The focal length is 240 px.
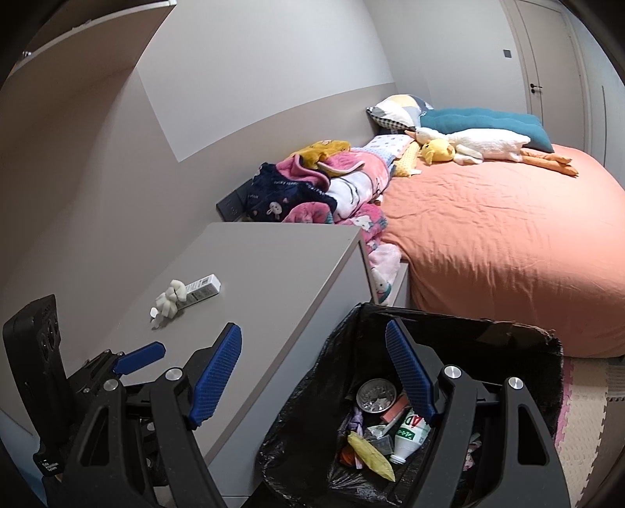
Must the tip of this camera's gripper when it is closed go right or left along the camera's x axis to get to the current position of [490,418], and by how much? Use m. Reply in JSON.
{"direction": "right", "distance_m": 0.065}

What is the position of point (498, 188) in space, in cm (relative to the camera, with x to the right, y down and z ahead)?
(83.2, -33.8, 80.5)

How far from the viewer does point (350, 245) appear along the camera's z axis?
15.17 inches

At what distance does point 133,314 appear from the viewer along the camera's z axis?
448mm

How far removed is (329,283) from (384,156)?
1.012m

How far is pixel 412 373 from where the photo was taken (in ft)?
0.264

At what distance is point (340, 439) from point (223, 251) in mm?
470

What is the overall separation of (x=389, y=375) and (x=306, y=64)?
1319 millimetres

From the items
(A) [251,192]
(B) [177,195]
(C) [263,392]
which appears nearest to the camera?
(C) [263,392]

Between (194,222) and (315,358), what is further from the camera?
(194,222)

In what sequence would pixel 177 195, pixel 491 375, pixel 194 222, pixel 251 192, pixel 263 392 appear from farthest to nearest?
pixel 251 192
pixel 194 222
pixel 177 195
pixel 491 375
pixel 263 392

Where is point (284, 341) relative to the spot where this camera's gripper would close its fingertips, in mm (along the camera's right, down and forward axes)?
(-37, 59, 151)

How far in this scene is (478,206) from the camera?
0.770 meters

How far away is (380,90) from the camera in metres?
1.653

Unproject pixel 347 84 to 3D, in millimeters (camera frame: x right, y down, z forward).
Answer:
(214, -1146, 1215)

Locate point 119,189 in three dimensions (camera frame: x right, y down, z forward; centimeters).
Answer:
(-48.7, -18.5, 43.2)

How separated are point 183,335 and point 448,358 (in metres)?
0.454

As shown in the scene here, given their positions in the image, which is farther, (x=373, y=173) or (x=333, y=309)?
(x=373, y=173)

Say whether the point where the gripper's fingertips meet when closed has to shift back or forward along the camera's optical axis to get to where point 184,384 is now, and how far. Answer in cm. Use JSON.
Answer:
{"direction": "back", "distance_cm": 6.1}

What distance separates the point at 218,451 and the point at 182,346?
7.26 inches

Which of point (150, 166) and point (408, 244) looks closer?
point (150, 166)

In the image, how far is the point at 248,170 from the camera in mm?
770

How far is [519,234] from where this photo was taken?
59.8 centimetres

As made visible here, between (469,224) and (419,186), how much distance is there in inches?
14.24

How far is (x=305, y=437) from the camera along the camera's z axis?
30.3cm

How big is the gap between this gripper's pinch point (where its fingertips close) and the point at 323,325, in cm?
22.5

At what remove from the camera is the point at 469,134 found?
1.061m
